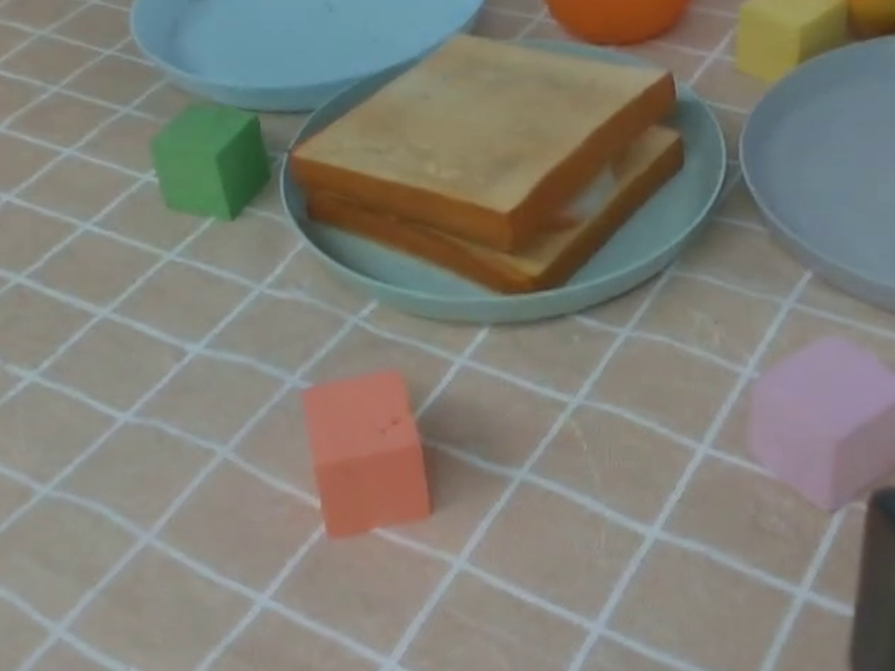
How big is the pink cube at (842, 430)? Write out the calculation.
Physical size ~ 5.2 cm
Edge pixels: (767, 369), (891, 470)
Size in the image = sqrt((891 - 767)**2 + (470 - 369)**2) = 160 px
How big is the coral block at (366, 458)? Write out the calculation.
Physical size ~ 4.8 cm
Edge pixels: (351, 378), (380, 525)
Size in the image = sqrt((380 - 351)**2 + (525 - 378)**2) = 150 px
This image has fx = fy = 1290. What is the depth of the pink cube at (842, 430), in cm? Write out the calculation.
Distance from the camera = focal length * physical size / size in the image = 1290 * 5.2 / 160 = 41.9 cm
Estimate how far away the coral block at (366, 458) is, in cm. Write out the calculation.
Distance from the camera = focal length * physical size / size in the image = 1290 * 4.8 / 150 = 41.3 cm
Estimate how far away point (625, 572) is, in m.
0.401
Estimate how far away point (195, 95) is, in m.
0.642
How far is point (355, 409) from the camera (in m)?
0.417
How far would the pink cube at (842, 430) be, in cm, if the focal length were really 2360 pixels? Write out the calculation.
Distance from the camera = focal length * physical size / size in the image = 2360 * 5.2 / 160 = 76.7 cm
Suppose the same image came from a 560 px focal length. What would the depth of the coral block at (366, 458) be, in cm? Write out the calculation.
Distance from the camera = focal length * physical size / size in the image = 560 * 4.8 / 150 = 17.9 cm
